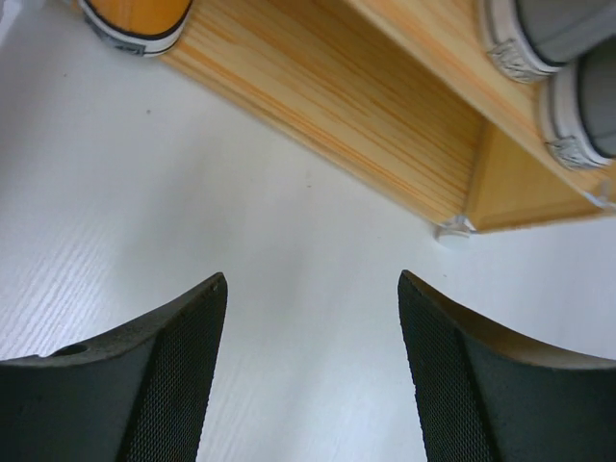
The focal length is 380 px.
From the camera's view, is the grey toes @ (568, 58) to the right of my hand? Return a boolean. true
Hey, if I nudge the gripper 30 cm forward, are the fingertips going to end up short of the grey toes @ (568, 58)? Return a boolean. false
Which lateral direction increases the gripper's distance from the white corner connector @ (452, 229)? left
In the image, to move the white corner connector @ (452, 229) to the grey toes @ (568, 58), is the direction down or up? up
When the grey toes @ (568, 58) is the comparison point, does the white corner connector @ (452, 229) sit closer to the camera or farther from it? farther
